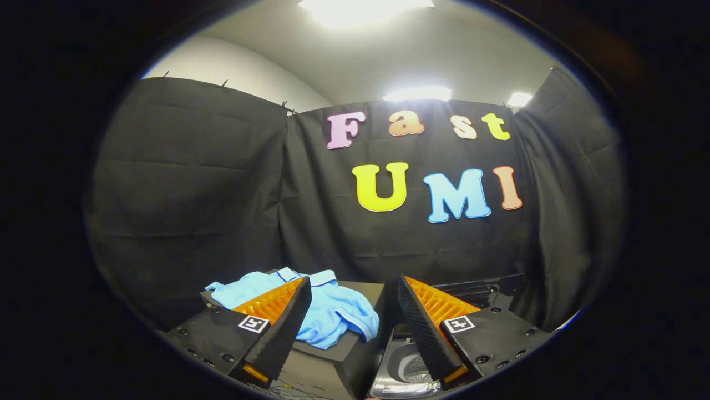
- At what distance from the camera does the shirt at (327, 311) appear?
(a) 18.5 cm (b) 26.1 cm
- (b)
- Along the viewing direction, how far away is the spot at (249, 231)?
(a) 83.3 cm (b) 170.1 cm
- (a)
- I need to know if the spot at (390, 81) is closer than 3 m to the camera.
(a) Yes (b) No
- (a)
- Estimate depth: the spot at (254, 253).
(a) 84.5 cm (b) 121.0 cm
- (a)
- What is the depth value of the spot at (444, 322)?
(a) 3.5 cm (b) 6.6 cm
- (b)
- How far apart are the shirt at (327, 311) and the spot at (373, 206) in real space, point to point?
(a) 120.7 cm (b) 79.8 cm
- (b)
